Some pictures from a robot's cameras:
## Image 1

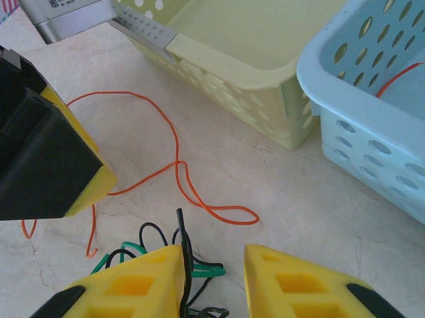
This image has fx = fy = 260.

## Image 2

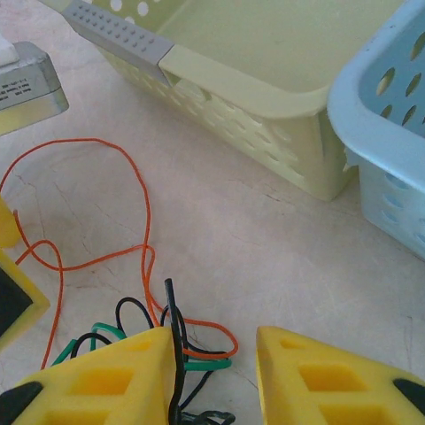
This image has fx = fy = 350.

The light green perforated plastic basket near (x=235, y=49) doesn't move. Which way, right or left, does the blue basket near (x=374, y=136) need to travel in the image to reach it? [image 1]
left
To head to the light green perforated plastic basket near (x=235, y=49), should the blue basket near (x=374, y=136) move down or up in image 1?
up
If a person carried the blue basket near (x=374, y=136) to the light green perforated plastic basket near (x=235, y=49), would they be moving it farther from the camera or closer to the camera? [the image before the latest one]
farther
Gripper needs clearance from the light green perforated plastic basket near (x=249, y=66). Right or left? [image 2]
left
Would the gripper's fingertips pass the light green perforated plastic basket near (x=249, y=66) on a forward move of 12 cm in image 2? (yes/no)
no
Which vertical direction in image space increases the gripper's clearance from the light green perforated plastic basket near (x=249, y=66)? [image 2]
down
